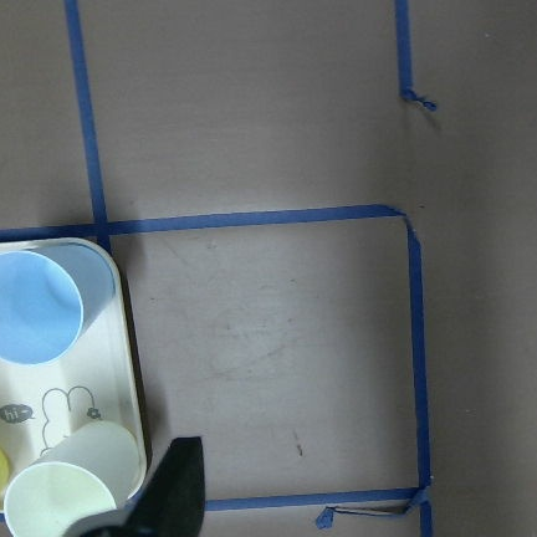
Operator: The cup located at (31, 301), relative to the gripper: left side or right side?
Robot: left
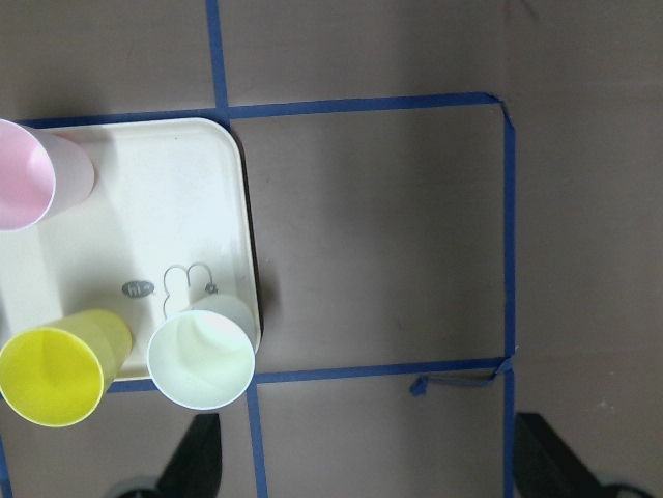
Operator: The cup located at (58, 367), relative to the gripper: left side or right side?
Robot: left
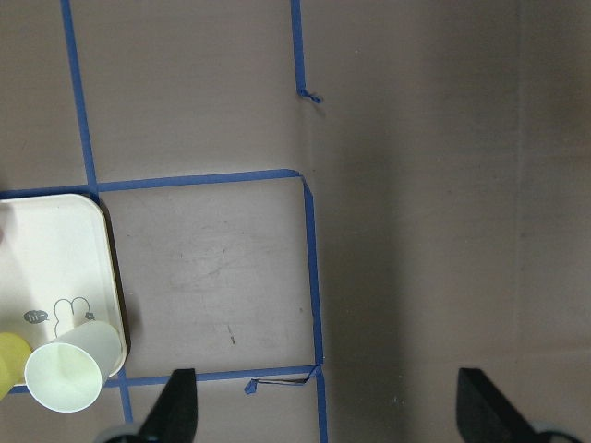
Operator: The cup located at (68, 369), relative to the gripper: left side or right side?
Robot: left
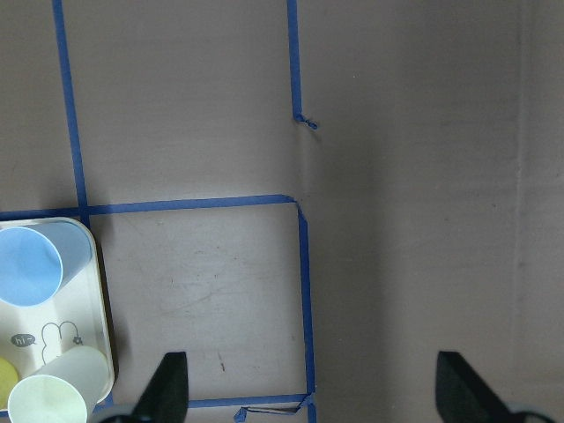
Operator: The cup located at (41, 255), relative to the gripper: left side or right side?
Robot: left
